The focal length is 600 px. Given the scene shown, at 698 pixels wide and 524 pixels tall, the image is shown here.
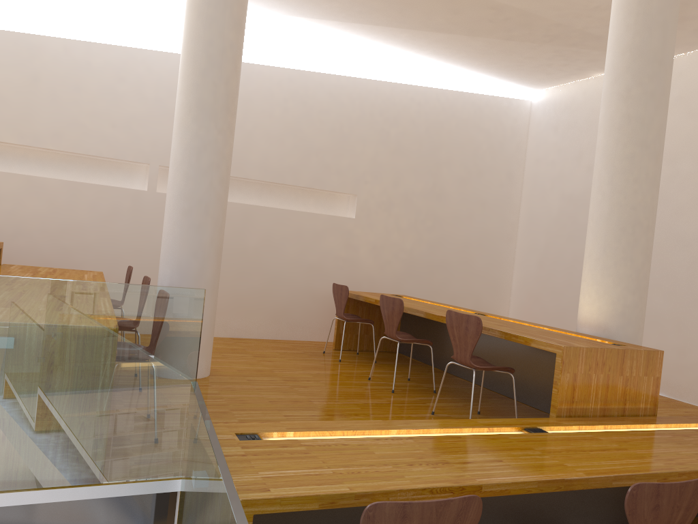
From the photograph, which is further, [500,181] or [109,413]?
[500,181]

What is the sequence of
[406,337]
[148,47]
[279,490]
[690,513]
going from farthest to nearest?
[148,47], [406,337], [690,513], [279,490]

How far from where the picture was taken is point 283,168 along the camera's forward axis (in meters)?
6.34

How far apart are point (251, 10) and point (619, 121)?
3620mm

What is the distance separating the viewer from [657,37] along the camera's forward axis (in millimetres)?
3971

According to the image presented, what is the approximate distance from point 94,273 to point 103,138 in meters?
1.43

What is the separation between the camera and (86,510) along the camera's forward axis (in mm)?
2518

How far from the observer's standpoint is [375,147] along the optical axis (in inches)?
265

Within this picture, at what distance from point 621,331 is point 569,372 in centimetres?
97

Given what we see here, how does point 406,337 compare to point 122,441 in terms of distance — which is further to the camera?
point 406,337

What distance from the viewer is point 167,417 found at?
2407mm

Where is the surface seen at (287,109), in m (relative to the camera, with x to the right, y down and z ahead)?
(-0.64, -1.59, 6.33)

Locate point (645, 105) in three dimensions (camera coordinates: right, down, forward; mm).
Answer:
(1952, -1029, 3976)

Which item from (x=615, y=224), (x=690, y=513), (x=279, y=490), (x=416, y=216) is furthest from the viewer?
(x=416, y=216)

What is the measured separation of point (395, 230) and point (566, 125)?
2.32 meters

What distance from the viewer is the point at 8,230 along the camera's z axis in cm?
538

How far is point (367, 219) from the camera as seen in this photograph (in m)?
6.75

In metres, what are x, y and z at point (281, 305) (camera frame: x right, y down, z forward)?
(-0.71, 0.46, 6.41)

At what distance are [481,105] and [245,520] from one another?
6716 millimetres

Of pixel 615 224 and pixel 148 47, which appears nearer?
pixel 615 224

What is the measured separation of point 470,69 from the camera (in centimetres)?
694

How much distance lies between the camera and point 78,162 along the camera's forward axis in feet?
18.9

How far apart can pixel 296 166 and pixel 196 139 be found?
231 centimetres
